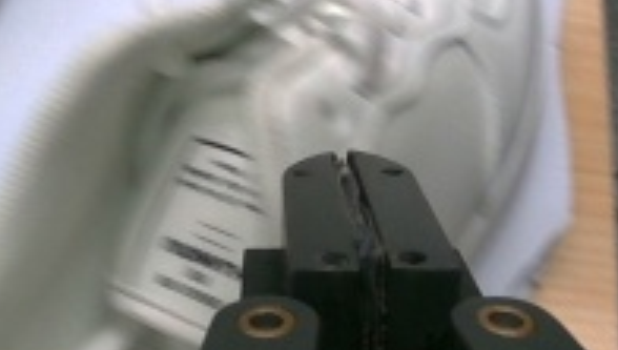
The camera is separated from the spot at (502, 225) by 0.224 metres.
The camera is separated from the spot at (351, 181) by 0.109 metres.
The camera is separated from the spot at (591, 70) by 0.283 metres.
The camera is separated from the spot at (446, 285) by 0.078 metres.
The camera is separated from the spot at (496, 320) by 0.075 metres.
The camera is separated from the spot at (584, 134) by 0.265 metres.
